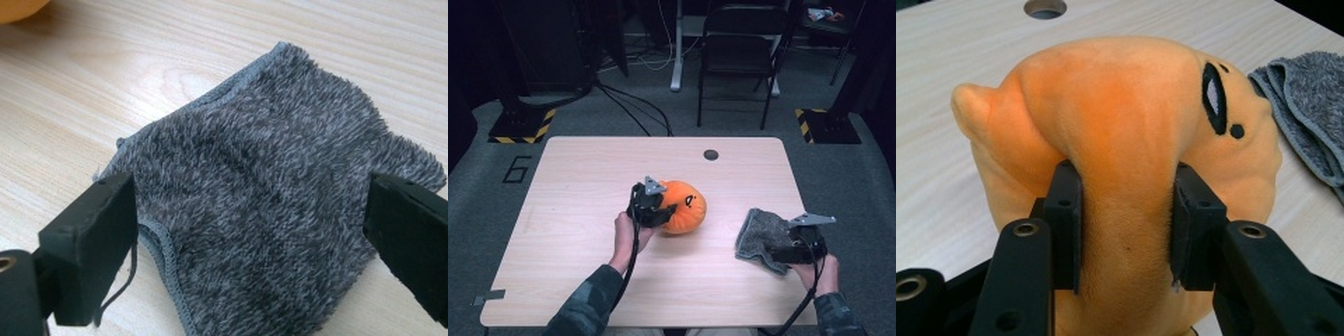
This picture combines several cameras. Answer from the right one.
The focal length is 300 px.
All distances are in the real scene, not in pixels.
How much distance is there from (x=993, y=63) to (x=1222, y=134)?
253 mm

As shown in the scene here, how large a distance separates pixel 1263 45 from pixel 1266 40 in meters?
0.012

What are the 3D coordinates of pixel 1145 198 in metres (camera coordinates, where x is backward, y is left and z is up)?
(-0.090, -0.007, -0.009)

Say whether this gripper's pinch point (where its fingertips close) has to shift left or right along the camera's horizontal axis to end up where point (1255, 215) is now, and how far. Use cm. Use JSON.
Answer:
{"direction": "right", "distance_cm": 6.0}

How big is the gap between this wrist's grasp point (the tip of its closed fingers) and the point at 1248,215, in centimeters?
6.3

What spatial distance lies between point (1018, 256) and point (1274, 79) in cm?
29.3

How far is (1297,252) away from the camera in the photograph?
0.215 m

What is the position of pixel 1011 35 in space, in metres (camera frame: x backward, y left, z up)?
(-0.313, 0.115, 0.141)

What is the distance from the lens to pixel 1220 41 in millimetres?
339

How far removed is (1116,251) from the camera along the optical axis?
0.090 meters

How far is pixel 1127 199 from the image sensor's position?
8.9 centimetres

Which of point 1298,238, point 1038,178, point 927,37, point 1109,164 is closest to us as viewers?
point 1109,164

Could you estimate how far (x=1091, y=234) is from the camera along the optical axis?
91 mm

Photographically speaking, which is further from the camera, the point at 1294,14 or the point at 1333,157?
the point at 1294,14

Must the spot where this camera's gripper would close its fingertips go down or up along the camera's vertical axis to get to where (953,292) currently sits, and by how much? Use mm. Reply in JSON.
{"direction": "down", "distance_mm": 19}

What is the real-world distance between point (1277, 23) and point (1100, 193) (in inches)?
15.03

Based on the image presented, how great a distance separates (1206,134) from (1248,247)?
5.3 cm

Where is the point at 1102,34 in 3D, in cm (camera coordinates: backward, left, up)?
(-32.8, 1.9, 14.5)

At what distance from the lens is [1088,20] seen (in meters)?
0.340

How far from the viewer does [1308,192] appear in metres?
0.243

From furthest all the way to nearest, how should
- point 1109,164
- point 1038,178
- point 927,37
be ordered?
point 927,37 > point 1038,178 > point 1109,164

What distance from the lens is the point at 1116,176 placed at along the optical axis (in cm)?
8.8

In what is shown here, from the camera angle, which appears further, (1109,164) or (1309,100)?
(1309,100)

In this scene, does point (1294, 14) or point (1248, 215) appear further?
point (1294, 14)

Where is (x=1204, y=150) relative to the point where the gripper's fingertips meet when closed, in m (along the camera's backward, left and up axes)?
(0.001, -0.030, 0.014)

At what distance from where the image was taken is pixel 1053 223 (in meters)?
0.075
